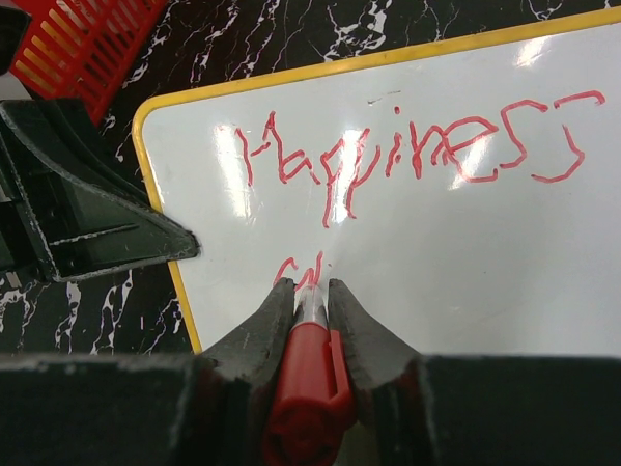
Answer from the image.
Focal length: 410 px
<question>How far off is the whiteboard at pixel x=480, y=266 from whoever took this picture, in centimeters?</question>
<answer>around 19.5 centimeters</answer>
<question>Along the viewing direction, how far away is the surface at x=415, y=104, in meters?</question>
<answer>around 0.180 meters</answer>
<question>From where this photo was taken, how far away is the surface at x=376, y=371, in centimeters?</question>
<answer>around 6.9 centimeters</answer>
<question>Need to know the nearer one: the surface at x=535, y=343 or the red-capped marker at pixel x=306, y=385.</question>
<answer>the red-capped marker at pixel x=306, y=385</answer>
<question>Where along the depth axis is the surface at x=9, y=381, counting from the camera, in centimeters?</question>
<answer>around 3.3 centimeters</answer>
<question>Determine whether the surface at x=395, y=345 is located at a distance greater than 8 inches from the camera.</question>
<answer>no</answer>
